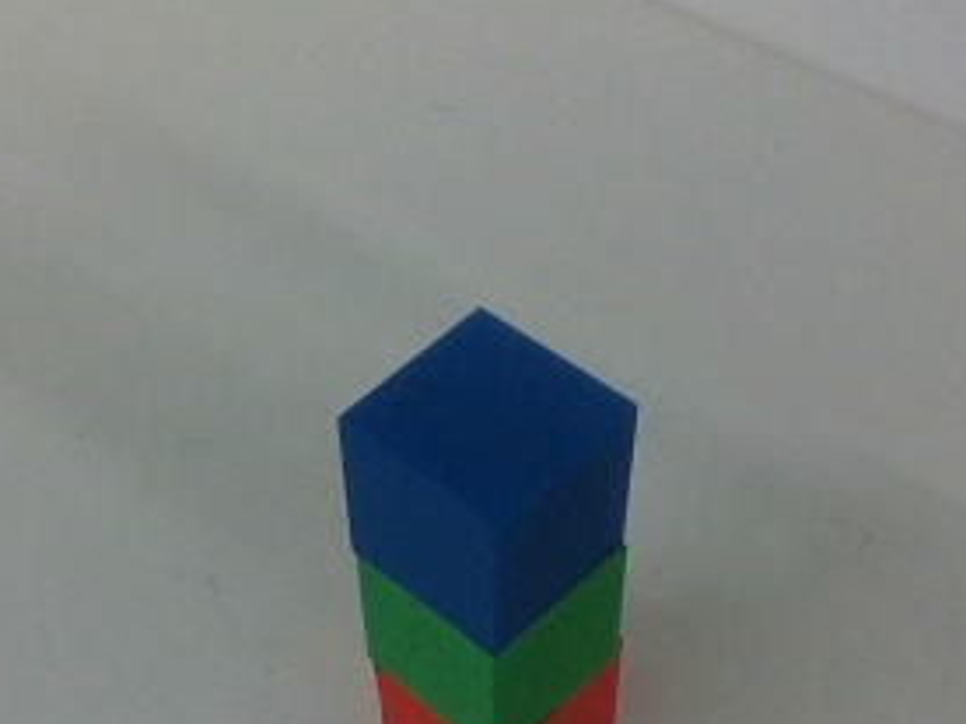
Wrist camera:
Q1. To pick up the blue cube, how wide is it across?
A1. roughly 0.070 metres

